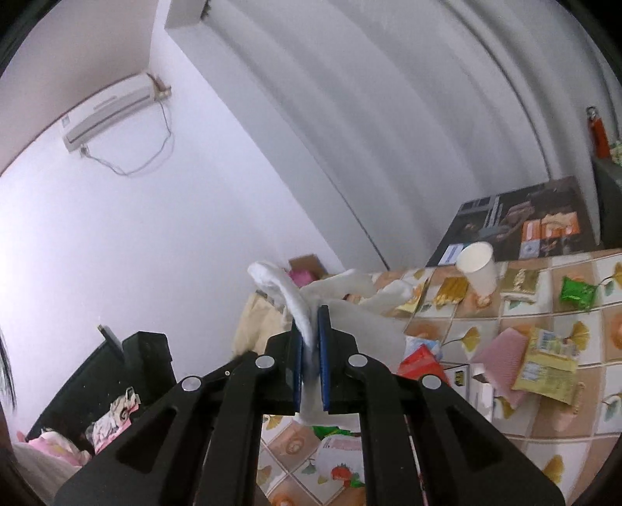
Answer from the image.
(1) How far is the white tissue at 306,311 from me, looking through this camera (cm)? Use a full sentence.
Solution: From where the picture was taken, the white tissue at 306,311 is about 10.7 centimetres away.
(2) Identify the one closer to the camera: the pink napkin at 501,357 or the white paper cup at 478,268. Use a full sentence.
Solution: In this photo, of the pink napkin at 501,357 and the white paper cup at 478,268, the one closer to the camera is the pink napkin.
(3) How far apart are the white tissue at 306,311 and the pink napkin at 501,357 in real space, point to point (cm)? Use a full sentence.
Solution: The distance separating the white tissue at 306,311 and the pink napkin at 501,357 is roughly 32.3 centimetres.
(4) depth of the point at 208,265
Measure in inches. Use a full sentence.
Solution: The camera is separated from the point at 208,265 by 64.3 inches.
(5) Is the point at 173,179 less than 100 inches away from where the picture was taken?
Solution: yes
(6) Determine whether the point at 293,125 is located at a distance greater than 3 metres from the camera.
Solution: no
